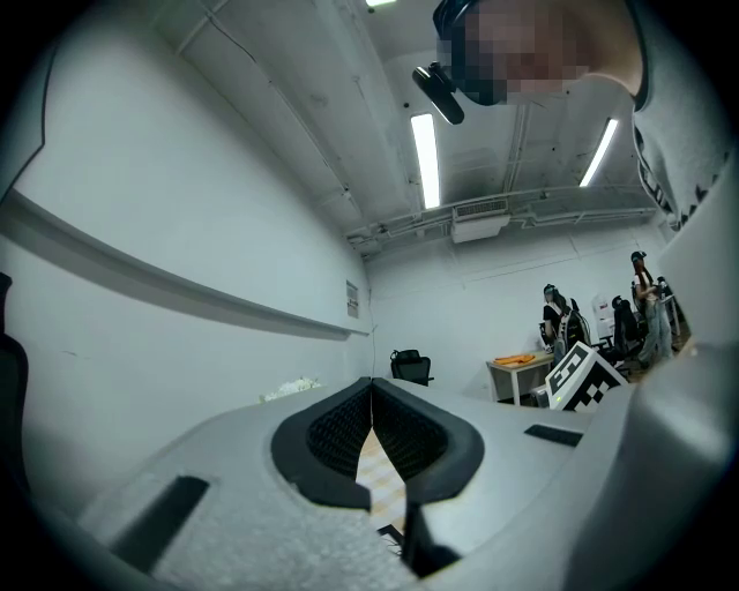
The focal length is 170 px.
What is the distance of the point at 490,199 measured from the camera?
2.119 meters

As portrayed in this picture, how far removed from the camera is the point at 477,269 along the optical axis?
108.06 inches

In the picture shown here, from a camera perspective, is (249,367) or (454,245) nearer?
(249,367)

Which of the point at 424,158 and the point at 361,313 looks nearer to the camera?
the point at 424,158

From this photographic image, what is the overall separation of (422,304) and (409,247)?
1157 millimetres

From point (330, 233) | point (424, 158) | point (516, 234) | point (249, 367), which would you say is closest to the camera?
point (249, 367)

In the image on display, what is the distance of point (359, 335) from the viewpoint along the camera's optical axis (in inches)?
107.56

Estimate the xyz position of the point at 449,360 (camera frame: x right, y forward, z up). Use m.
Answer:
(1.307, 2.513, -1.090)

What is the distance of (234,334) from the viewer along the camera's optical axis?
1026mm

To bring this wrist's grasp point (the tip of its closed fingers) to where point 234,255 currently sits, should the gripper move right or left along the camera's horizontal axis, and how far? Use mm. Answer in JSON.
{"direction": "left", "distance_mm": 896}

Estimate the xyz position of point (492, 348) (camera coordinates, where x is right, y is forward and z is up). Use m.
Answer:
(1.967, 2.330, -0.878)

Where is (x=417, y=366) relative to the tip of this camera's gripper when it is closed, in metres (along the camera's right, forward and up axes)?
(0.604, 1.889, -0.860)

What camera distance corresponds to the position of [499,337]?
2.333m

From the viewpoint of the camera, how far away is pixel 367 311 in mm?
3115

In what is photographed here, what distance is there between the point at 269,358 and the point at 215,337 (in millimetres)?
475

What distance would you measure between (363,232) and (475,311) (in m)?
2.284

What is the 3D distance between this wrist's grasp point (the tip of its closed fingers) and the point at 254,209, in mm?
1584

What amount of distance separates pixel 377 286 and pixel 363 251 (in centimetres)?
74.6

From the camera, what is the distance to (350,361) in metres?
2.404

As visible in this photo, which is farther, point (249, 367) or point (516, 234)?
point (516, 234)

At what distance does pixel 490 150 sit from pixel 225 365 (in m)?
3.662

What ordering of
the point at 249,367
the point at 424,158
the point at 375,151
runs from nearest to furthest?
the point at 249,367
the point at 424,158
the point at 375,151

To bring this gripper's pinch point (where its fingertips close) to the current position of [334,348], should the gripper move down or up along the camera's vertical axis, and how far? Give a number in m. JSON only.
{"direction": "down", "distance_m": 0.665}

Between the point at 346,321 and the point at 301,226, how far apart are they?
1.322 m

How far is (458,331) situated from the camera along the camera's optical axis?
2.589 meters

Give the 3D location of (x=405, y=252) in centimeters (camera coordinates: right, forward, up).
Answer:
(74.7, 330.2, 79.0)

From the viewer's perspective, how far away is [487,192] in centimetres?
237.5
